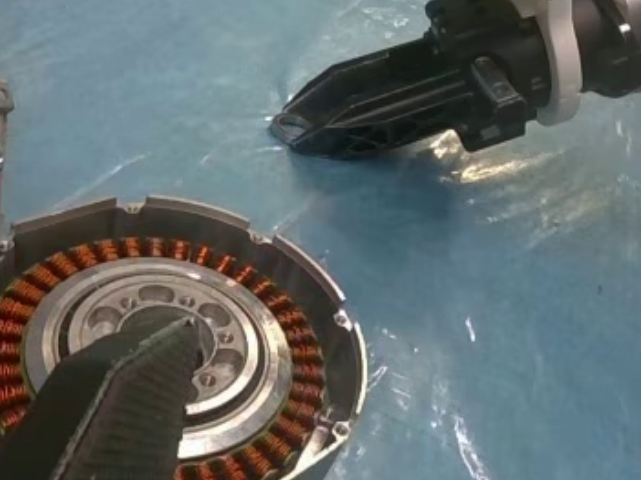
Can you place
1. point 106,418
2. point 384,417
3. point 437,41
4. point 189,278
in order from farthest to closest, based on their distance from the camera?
point 437,41, point 384,417, point 189,278, point 106,418

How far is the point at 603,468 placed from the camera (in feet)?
0.70

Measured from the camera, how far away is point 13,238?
0.17 metres

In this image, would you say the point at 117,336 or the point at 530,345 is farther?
the point at 530,345

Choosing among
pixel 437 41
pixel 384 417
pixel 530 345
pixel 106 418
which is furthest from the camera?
pixel 437 41

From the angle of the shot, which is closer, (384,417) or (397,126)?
(384,417)

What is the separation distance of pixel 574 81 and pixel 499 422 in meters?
0.14

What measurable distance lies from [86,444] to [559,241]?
0.28 metres

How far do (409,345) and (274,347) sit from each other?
0.07m

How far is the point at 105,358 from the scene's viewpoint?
0.08 meters

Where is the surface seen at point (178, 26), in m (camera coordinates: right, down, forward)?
(-0.069, -0.104, 0.359)

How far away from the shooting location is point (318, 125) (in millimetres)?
295

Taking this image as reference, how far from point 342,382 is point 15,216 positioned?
4.68 inches

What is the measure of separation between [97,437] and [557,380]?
201 millimetres

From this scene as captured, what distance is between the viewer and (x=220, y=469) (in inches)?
5.70

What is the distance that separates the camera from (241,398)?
158 mm

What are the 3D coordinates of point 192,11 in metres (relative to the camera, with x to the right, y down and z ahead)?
(-0.065, -0.117, 0.376)

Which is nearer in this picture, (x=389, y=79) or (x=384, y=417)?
(x=384, y=417)

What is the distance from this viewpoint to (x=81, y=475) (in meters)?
0.07

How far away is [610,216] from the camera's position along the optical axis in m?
0.34

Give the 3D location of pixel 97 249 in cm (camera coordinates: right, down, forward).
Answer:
(-5.6, 0.3, 18.4)

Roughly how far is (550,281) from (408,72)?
0.338 ft

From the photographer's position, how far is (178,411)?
0.316 ft
